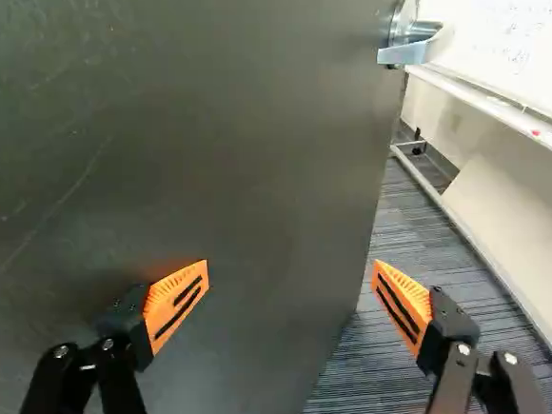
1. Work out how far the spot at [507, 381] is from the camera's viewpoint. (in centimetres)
8.4 centimetres
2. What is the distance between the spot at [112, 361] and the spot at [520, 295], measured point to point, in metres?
1.360 metres
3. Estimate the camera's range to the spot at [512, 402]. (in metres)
0.076 metres
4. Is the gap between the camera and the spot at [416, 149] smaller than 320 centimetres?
yes
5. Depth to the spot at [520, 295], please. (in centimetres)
87.3 centimetres
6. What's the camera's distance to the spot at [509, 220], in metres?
0.964 metres
